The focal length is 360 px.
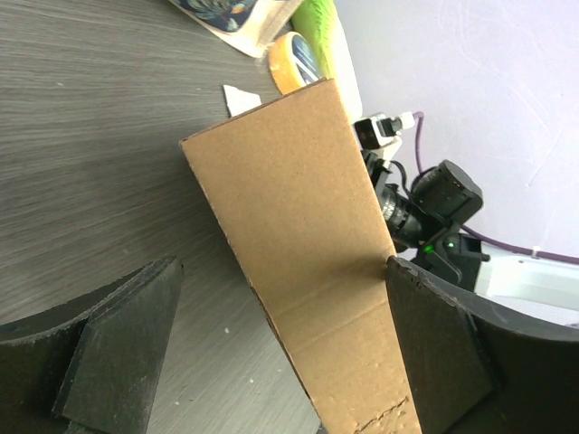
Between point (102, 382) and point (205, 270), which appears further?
point (205, 270)

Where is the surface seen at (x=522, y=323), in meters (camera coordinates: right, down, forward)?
(0.049, 0.022, 0.075)

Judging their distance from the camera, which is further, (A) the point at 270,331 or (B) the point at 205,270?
(A) the point at 270,331

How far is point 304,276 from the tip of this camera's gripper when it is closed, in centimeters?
1.1

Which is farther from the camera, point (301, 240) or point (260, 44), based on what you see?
point (260, 44)

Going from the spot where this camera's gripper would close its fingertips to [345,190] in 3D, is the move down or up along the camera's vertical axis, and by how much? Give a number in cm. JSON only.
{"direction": "up", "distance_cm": 3.0}

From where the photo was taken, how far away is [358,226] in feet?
0.494

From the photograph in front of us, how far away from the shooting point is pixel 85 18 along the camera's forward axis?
290 millimetres

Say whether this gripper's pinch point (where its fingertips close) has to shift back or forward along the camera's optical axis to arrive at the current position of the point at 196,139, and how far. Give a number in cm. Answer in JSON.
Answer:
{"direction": "back", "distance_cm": 1.8}

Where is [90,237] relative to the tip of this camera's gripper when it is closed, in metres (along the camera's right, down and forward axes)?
(-0.141, -0.005, 0.107)

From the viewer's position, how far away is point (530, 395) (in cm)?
6.3

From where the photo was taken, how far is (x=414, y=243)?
46.5cm

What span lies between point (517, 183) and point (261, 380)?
0.613 metres

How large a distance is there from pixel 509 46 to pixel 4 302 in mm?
787

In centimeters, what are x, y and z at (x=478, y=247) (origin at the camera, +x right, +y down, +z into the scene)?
(24.3, 3.7, 45.7)

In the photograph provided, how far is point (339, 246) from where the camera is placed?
15.1 cm

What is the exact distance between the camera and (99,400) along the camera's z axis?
0.084 meters

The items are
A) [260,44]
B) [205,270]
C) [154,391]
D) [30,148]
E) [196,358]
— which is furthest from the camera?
[260,44]

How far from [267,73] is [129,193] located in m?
0.325

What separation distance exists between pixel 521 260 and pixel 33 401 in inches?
19.16

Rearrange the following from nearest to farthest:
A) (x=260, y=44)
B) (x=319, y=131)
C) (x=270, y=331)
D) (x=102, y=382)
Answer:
(x=102, y=382)
(x=319, y=131)
(x=270, y=331)
(x=260, y=44)

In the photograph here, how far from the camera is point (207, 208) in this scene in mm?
364

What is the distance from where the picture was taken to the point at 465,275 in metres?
0.445

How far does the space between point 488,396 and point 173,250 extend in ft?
0.928

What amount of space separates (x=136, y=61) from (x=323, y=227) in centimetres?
28.0

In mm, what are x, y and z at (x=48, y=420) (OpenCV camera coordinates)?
(-48, 40, 70)

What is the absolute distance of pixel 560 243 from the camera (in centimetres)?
68.2
